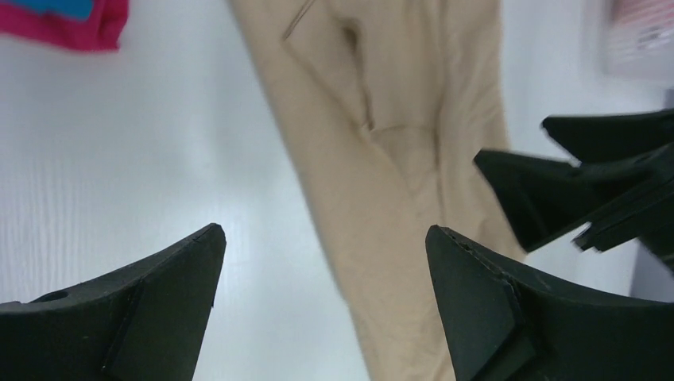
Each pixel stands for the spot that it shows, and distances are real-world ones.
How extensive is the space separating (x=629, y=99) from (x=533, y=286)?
2.142 feet

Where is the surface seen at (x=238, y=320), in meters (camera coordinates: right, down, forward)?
(-0.091, 0.120, 0.316)

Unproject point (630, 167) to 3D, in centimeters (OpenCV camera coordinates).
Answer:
(14.4, -1.1, 16.6)

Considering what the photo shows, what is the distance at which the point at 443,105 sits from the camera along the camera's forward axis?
379 millimetres

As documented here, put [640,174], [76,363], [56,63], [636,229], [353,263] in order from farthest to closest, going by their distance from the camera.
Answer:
[353,263]
[56,63]
[636,229]
[640,174]
[76,363]

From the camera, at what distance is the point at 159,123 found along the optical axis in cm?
26.3

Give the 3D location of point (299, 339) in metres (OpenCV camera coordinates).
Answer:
(-0.038, 0.151, 0.348)

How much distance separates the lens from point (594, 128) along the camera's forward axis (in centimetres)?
26.6

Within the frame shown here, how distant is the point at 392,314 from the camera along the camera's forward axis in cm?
39.7

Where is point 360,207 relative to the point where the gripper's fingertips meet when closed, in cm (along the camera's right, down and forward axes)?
(2.7, -0.1, 20.4)

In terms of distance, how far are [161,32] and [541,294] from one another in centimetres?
28.8

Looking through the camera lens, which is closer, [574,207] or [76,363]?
[76,363]

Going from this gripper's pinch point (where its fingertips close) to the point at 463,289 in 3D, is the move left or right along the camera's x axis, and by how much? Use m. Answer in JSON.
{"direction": "right", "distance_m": 0.044}

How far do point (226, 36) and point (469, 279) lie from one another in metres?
0.26

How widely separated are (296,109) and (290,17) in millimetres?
78

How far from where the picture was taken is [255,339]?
12.86 inches

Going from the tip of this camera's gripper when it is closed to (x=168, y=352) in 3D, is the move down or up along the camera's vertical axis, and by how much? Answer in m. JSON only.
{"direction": "down", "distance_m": 0.027}

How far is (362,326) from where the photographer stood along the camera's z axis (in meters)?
0.38

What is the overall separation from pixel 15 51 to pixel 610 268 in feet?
2.70

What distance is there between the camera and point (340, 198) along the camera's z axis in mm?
342

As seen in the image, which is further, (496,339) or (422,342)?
(422,342)

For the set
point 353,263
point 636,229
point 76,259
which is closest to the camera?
point 636,229

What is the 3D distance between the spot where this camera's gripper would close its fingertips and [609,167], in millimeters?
154

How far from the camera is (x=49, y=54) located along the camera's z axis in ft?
0.75

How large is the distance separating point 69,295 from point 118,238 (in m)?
0.22

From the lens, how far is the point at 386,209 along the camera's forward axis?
0.37 m
